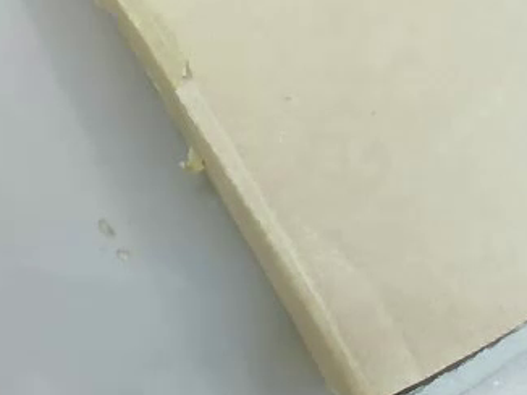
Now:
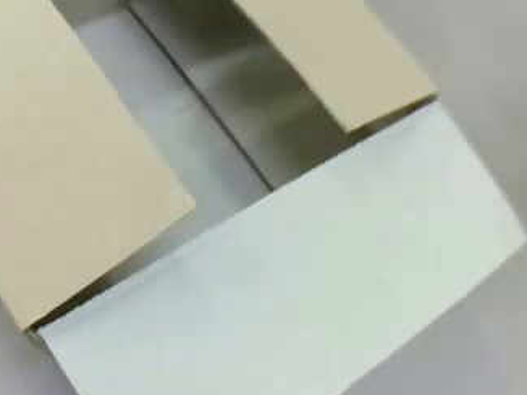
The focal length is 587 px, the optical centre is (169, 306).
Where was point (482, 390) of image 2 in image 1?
out of view
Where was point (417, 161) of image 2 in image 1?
out of view
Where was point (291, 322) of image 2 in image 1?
out of view
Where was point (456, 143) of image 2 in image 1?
out of view
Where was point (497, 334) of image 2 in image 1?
out of view
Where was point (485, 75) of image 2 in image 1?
out of view
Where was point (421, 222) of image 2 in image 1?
out of view
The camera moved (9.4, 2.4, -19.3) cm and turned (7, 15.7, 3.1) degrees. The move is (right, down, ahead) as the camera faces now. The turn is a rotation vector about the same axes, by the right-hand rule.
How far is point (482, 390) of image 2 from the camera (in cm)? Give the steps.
In image 1: out of view, so can't triangulate
Depth ≈ 45.9 cm
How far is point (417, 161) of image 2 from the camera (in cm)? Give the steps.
In image 1: out of view, so can't triangulate
Depth ≈ 38.4 cm
